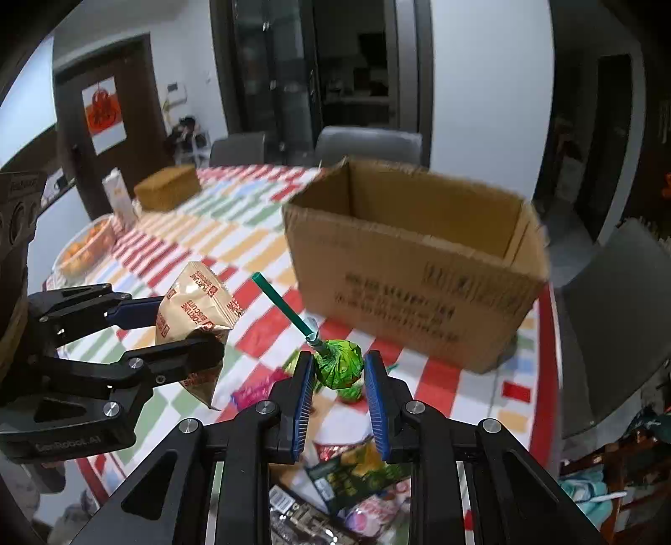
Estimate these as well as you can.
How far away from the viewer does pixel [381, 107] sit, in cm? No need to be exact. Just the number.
274

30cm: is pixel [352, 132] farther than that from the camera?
Yes

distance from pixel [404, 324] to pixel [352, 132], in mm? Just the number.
722

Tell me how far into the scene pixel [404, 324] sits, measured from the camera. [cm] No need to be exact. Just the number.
25

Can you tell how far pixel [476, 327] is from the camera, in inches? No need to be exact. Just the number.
8

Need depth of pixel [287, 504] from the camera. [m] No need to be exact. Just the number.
0.16

